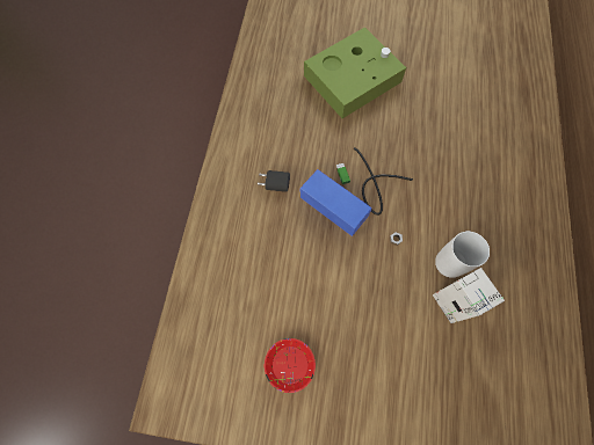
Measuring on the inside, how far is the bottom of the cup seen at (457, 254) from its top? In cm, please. 8.2
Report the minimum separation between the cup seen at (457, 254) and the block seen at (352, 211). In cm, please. 13.3
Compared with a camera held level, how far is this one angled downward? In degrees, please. 69
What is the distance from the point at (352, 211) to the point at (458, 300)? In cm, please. 21.5
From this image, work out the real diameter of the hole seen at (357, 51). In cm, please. 2.2
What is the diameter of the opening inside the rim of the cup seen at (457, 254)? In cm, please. 5.3
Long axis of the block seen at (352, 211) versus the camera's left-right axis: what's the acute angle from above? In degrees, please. 40
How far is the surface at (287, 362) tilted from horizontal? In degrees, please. 0
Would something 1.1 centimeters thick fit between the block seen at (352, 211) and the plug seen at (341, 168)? yes
